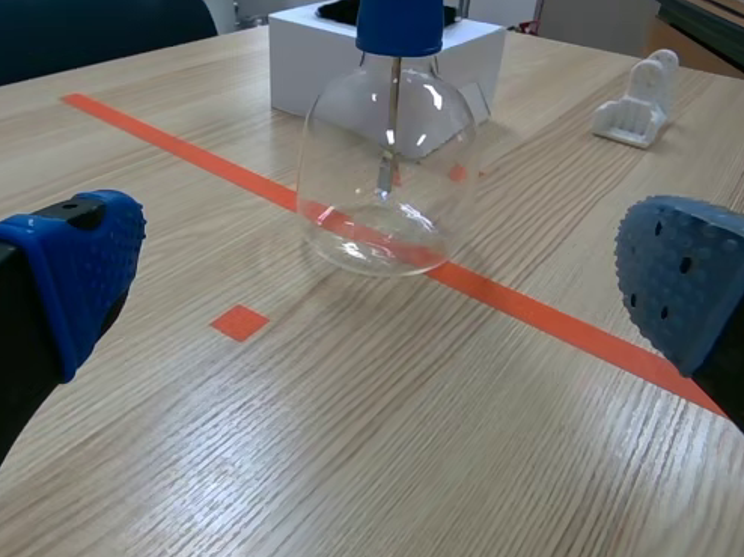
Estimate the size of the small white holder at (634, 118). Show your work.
Actual span ≈ 7.3 cm
Edges: (612, 139), (677, 66)
Span in the image = √((677 − 612)² + (139 − 66)²) = 98 px
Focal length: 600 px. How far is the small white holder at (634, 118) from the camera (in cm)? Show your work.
Distance from the camera = focal length × actual span ÷ span in the image = 600 × 7.3 ÷ 98 = 44.7 cm
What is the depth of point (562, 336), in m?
0.273
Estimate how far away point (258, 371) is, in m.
0.247
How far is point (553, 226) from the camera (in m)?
0.358
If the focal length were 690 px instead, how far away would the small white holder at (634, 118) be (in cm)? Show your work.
Distance from the camera = focal length × actual span ÷ span in the image = 690 × 7.3 ÷ 98 = 51.4 cm
